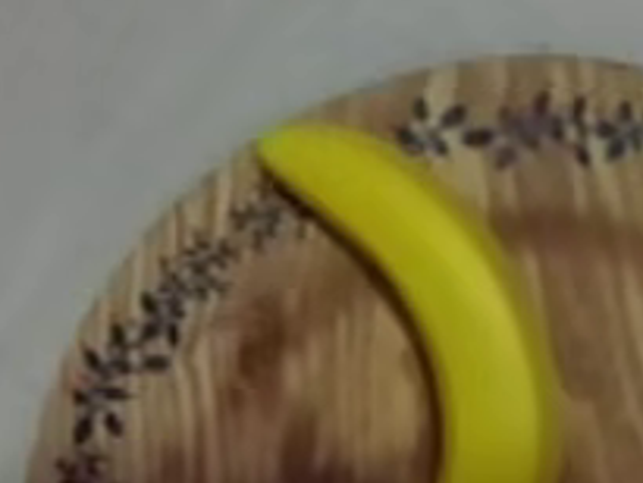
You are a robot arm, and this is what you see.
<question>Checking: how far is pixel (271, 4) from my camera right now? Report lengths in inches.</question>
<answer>16.5 inches or so.</answer>
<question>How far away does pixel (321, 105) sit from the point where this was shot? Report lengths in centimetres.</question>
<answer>Maybe 40.3 centimetres.</answer>
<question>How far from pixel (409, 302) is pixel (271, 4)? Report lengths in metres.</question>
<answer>It comes to 0.120 metres.</answer>
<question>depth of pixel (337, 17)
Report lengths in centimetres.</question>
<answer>It's 41.2 centimetres away.</answer>
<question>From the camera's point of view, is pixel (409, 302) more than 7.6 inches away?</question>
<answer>Yes.</answer>
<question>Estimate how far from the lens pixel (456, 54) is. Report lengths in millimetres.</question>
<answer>Close to 402 millimetres.</answer>
